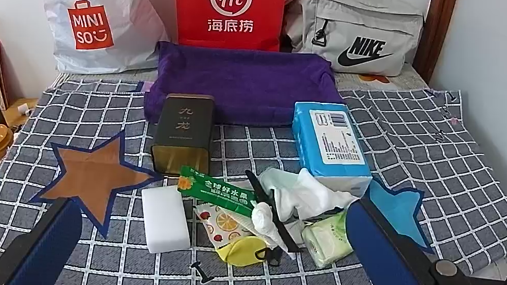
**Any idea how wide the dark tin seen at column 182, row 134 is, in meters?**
Maybe 0.080 meters.

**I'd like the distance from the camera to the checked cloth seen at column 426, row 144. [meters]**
The checked cloth seen at column 426, row 144 sits about 0.496 meters away.

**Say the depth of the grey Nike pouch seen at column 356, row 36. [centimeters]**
64.5 centimeters from the camera.

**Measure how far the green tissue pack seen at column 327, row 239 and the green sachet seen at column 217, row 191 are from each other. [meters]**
0.147 meters

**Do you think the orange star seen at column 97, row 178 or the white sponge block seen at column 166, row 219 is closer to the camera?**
The white sponge block is closest.

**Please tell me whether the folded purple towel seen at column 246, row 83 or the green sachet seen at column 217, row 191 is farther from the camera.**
I think the folded purple towel.

